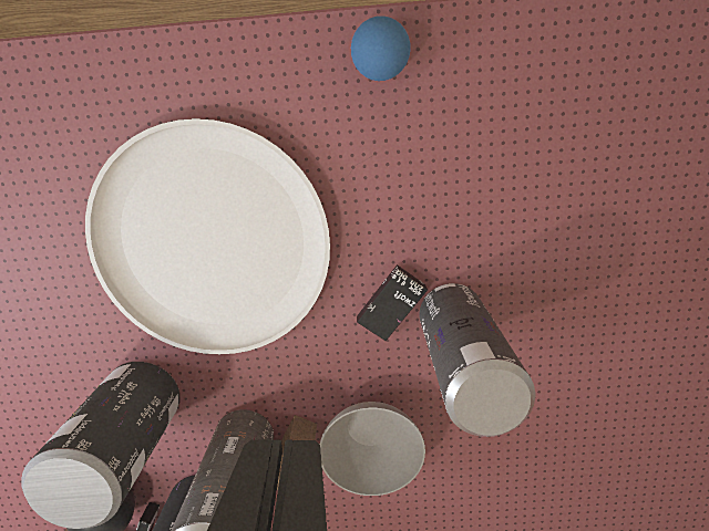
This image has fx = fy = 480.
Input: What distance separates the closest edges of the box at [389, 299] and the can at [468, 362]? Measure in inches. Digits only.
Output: 0.2
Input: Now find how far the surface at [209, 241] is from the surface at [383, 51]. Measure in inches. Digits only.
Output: 7.7
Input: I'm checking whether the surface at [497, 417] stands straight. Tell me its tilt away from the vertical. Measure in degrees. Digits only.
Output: 90
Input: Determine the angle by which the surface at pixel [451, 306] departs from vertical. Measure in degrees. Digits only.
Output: 0
